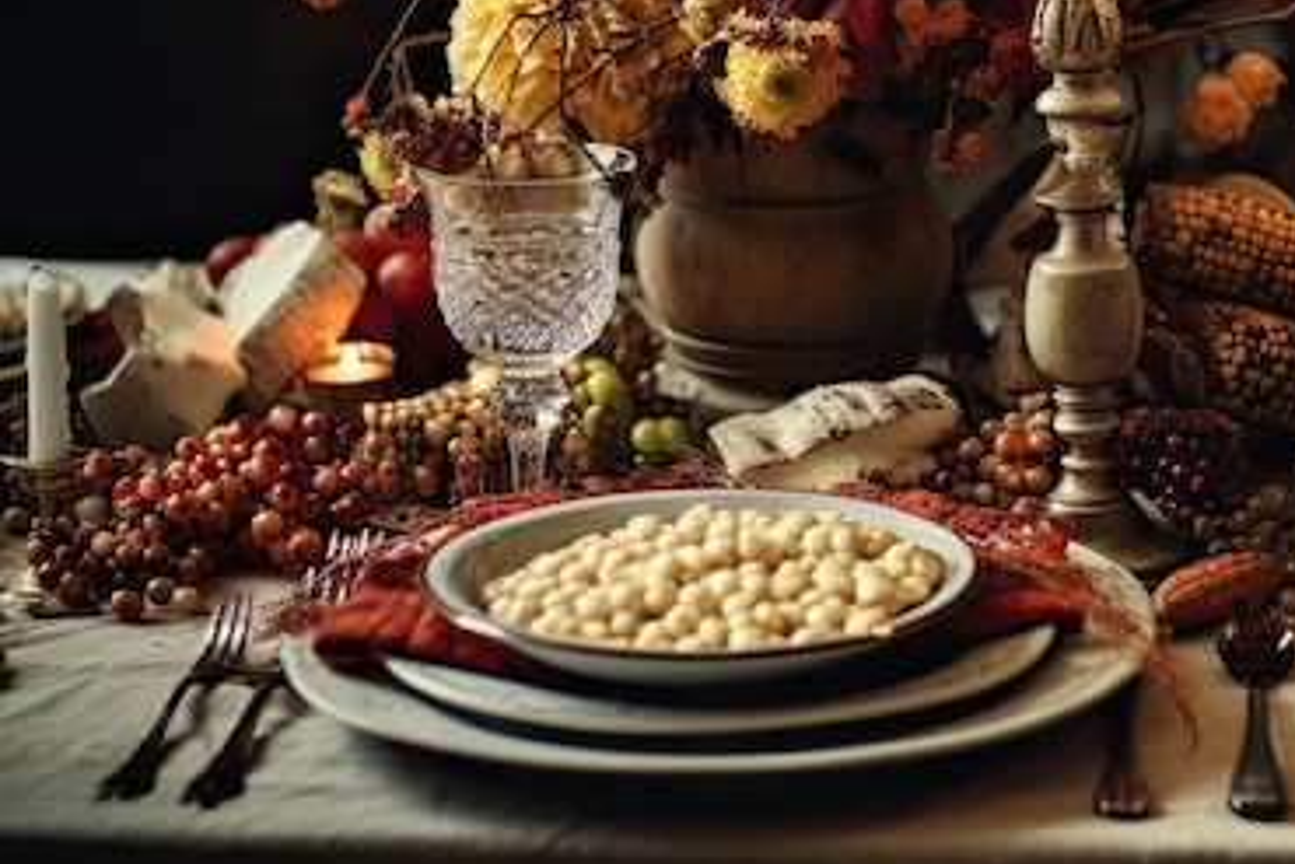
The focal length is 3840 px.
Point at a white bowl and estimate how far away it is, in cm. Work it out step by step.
Pixel: (673, 669)
Edges: (421, 578), (967, 592)
Size in the image = sqrt((967 - 421)^2 + (592 - 578)^2) = 546 px
Physical size: about 18.4 cm
Distance = focal length * physical size / size in the image = 3840 * 18.4 / 546 = 129.4 cm
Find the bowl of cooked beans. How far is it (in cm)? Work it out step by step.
Pixel: (701, 585)
Edges: (428, 592), (974, 571)
Size in the image = sqrt((974 - 428)^2 + (592 - 571)^2) = 546 px
Physical size: about 18.0 cm
Distance = focal length * physical size / size in the image = 3840 * 18.0 / 546 = 126.6 cm
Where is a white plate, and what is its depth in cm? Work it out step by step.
Pixel: (964, 732)
Edges: (313, 704), (1139, 669)
Size in the image = sqrt((1139 - 313)^2 + (704 - 669)^2) = 827 px
Physical size: about 26.7 cm
Distance = focal length * physical size / size in the image = 3840 * 26.7 / 827 = 124.0 cm
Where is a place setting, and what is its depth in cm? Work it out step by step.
Pixel: (712, 676)
Edges: (285, 648), (1153, 627)
Size in the image = sqrt((1153 - 285)^2 + (648 - 627)^2) = 868 px
Physical size: about 28.0 cm
Distance = focal length * physical size / size in the image = 3840 * 28.0 / 868 = 123.9 cm
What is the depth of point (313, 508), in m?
1.42
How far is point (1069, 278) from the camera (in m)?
1.41
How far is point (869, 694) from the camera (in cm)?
123.0
